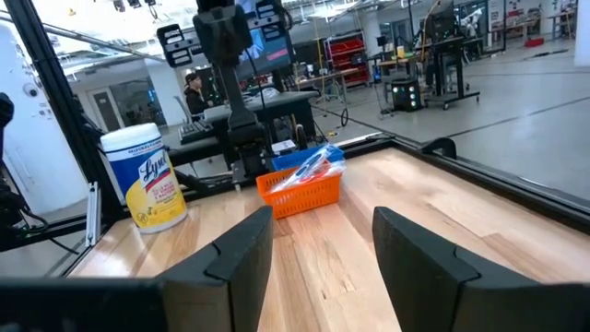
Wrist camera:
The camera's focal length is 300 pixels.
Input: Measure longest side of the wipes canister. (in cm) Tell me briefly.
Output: End to end, the wipes canister spans about 20.9 cm.
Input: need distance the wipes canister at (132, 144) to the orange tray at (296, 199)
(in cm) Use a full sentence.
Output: The actual distance between the wipes canister at (132, 144) and the orange tray at (296, 199) is close to 32.3 cm.
